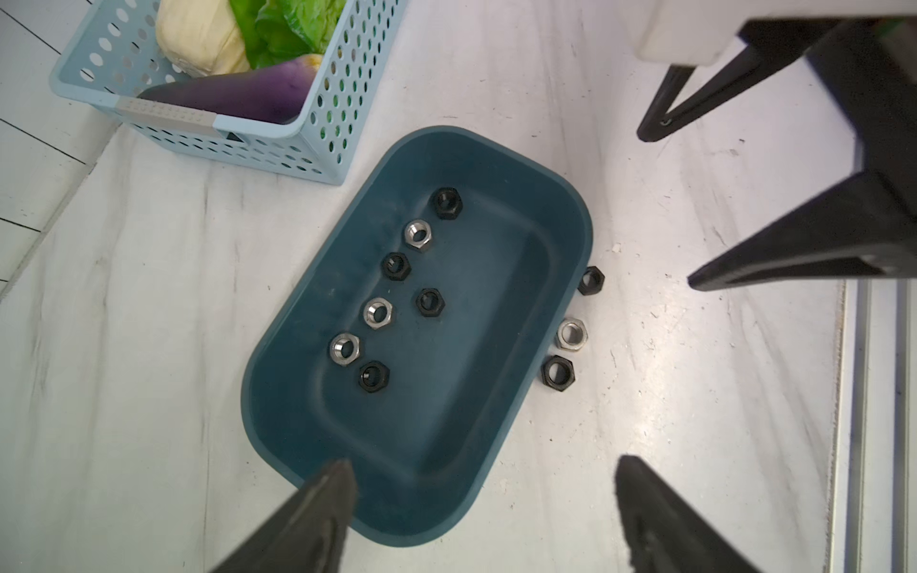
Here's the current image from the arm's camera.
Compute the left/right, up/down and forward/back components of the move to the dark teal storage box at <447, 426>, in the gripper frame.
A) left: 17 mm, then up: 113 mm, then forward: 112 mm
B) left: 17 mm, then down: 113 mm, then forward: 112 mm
B)
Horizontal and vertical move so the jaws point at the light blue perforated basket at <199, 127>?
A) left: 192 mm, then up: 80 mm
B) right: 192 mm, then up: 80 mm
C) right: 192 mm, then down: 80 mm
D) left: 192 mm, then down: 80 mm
A)
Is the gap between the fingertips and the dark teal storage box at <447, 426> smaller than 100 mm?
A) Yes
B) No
B)
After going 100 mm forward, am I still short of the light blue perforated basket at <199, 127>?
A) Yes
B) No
A)
